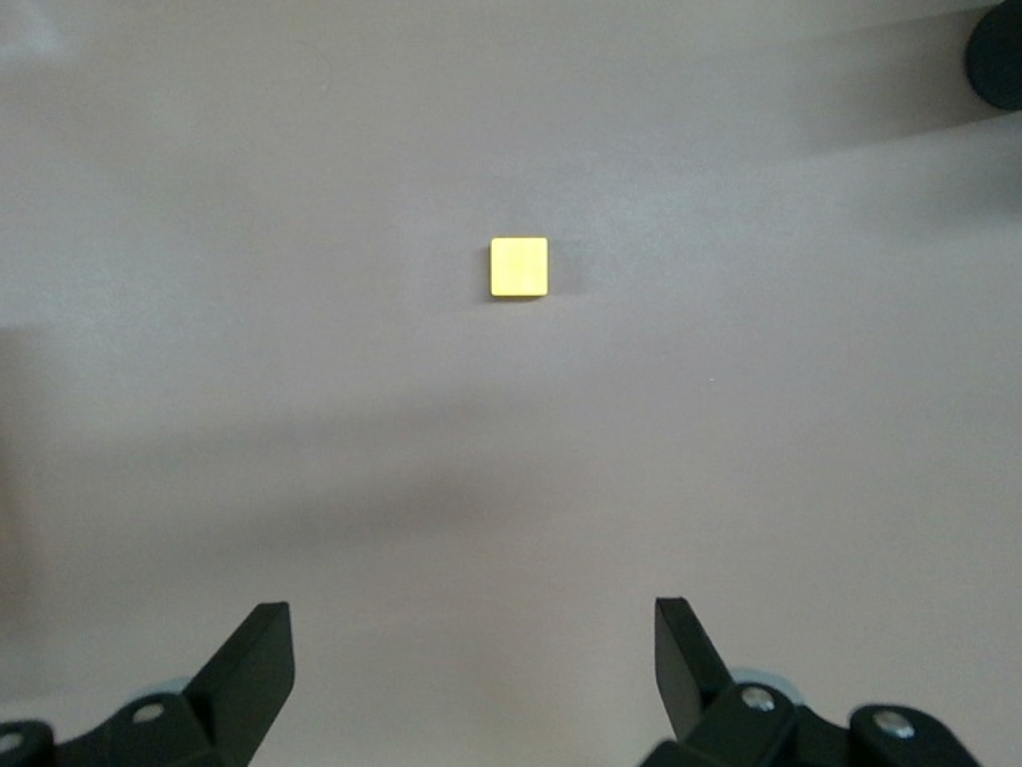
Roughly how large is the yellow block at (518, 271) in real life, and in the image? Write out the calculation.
True size ≈ 5.1 cm
Edges: (518, 238), (518, 296)
Size in the image = 296 − 238 = 58 px
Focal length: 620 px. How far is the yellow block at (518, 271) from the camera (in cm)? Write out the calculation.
Distance from the camera = focal length × true size / size in the image = 620 × 5.1 / 58 = 54.5 cm
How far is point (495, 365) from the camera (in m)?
0.599
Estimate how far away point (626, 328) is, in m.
0.591
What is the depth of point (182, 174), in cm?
57.9
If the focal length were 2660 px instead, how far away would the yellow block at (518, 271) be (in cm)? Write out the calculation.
Distance from the camera = focal length × true size / size in the image = 2660 × 5.1 / 58 = 233.9 cm
